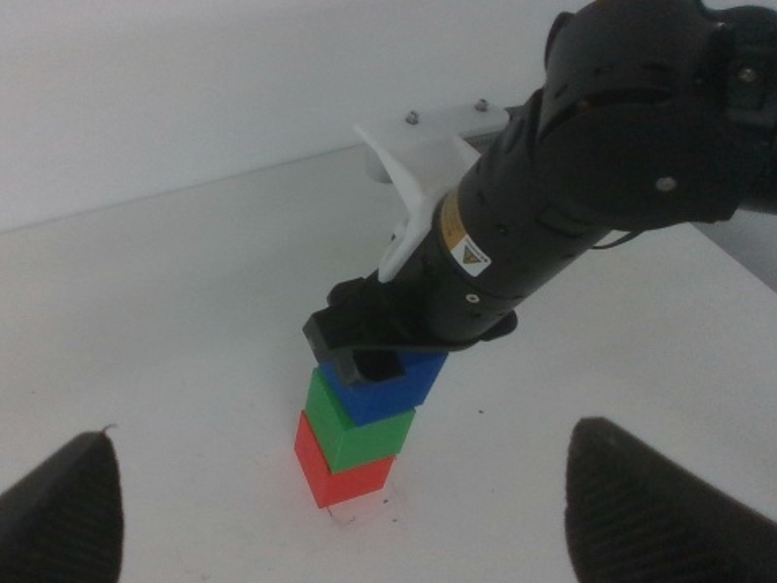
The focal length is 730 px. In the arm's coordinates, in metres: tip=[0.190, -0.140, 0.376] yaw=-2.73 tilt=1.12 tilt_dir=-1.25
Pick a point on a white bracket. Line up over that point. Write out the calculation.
White bracket: pixel (408, 169)
Spot straight below the gripper: below the image
Gap right in the image ≈ 0.053 m
Gap up in the image ≈ 0.204 m
Image right, in the arm's axes = (cos(yaw), sin(yaw)) = (cos(-2.73), sin(-2.73)) = (-0.916, -0.400)
Image up, in the arm's axes = (-sin(yaw), cos(yaw)) = (0.400, -0.916)
Move = gap right × image right + gap up × image up = 0.053 × (-0.916, -0.400) + 0.204 × (0.400, -0.916) = (0.033, -0.208) m
New position = tip + move = (0.190, -0.140) + (0.033, -0.208) = (0.223, -0.348) m
Distance to move = √(0.033² + (-0.208)²) = 0.211 m
Lined up before moving (within 0.02 m)? 0.211 ≥ 0.02, so no
